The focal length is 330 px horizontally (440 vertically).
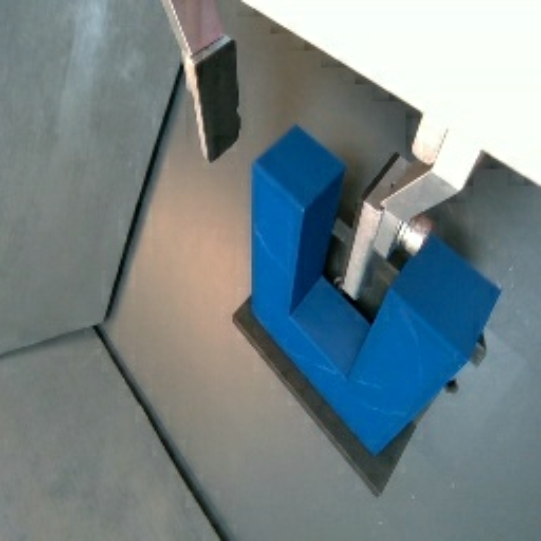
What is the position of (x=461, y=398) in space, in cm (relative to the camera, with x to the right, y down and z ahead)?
(11.5, 5.6, 19.0)

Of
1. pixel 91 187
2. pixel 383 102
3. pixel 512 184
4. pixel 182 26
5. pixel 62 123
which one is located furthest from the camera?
pixel 91 187

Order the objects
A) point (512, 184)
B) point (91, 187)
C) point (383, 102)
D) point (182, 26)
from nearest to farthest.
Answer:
1. point (182, 26)
2. point (512, 184)
3. point (383, 102)
4. point (91, 187)

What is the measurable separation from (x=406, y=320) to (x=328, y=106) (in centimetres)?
14.1

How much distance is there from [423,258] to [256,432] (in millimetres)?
186

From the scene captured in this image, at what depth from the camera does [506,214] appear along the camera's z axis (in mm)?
175

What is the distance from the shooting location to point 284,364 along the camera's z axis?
0.211 metres

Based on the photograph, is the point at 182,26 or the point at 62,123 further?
the point at 62,123

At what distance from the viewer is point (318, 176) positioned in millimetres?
142

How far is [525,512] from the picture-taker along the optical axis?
177 mm

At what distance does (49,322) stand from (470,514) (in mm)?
384

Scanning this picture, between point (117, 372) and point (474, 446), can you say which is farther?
point (117, 372)

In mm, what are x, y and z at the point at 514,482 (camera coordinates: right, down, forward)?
(137, 87, 179)

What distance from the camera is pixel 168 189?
303 mm

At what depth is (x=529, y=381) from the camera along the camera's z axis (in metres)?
0.173

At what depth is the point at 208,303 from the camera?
0.285 metres

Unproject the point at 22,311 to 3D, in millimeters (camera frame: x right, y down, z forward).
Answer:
(-249, 32, 336)

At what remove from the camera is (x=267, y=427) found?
10.24 inches

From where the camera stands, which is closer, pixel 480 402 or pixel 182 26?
pixel 182 26

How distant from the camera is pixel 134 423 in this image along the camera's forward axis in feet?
1.059

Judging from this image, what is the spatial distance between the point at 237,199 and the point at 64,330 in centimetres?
22.9

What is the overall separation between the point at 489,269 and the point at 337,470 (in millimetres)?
139

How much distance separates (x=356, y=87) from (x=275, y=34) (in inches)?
2.78
